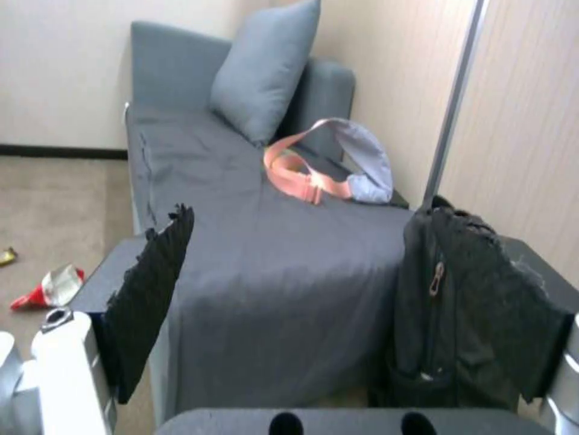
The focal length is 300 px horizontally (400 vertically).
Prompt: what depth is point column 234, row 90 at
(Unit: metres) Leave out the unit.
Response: 1.300

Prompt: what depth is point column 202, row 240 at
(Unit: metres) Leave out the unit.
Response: 0.539

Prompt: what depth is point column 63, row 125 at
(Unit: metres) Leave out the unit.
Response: 1.547

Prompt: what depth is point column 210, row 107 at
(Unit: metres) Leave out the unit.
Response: 1.623

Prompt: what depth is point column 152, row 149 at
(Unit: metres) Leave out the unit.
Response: 0.863

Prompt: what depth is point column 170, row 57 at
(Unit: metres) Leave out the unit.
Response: 1.552

